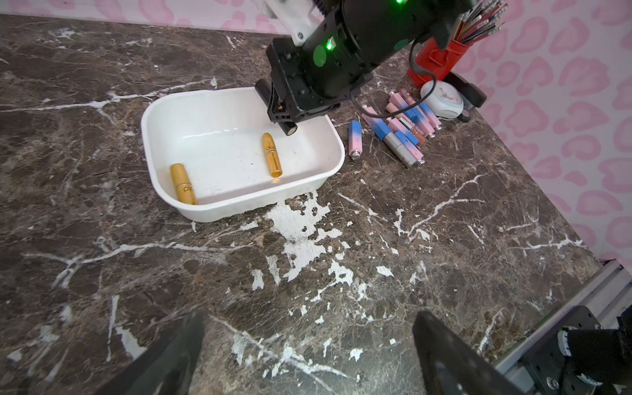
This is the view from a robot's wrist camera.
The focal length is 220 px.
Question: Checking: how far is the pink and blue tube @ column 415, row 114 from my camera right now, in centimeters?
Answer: 49.8 centimetres

